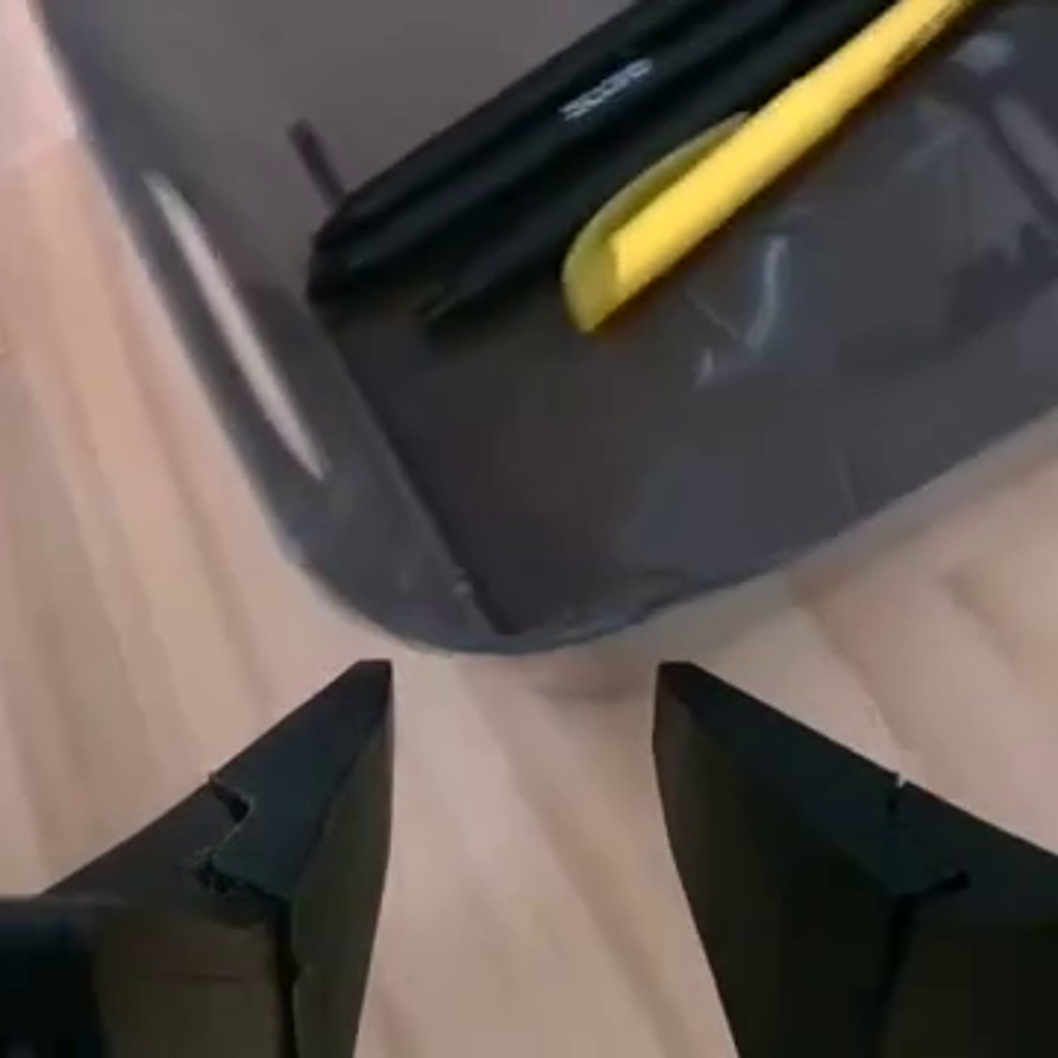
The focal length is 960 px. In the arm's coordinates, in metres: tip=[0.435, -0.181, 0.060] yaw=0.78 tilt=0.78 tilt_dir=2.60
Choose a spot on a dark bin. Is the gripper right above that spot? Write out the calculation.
Dark bin: at (689, 383)
Where the gripper would land: (588, 775)
Gap right in the picture ~ 0.023 m
Gap up in the picture ~ 0.070 m
Picture right, in the arm's axes = (cos(yaw), sin(yaw)) = (cos(0.78), sin(0.78)) = (0.711, 0.703)
Picture up, in the arm's axes = (-sin(yaw), cos(yaw)) = (-0.703, 0.711)
Move = gap right * picture right + gap up * picture up = 0.023 * (0.711, 0.703) + 0.070 * (-0.703, 0.711) = (-0.033, 0.066) m
New position = tip + move = (0.435, -0.181) + (-0.033, 0.066) = (0.402, -0.115) m
Distance to move = sqrt((-0.033)**2 + 0.066**2) = 0.074 m
Lined up (within 0.02 m)? 0.074 >= 0.02, so no
